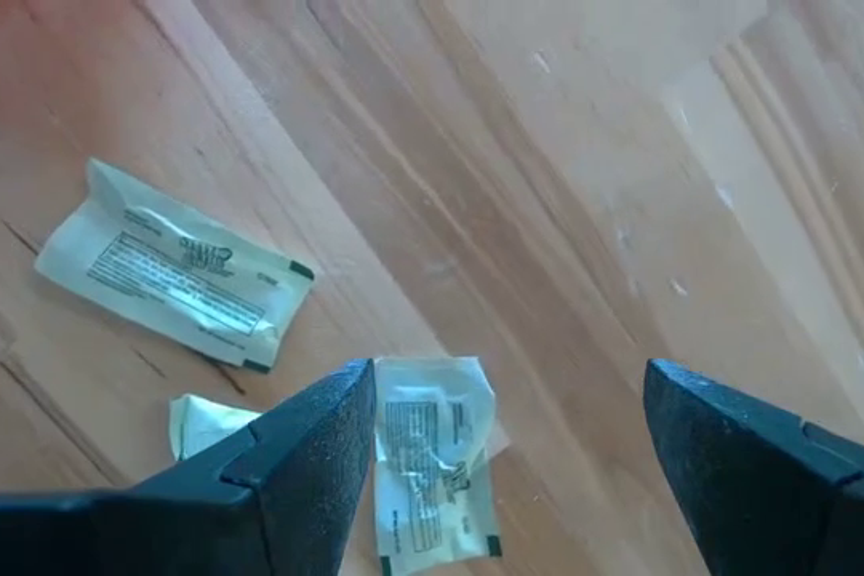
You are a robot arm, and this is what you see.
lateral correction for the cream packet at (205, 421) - Left: 3in
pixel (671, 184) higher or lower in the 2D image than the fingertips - Higher
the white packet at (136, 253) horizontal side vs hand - Left
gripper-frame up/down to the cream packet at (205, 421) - Down: 1in
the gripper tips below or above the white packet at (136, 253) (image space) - Below
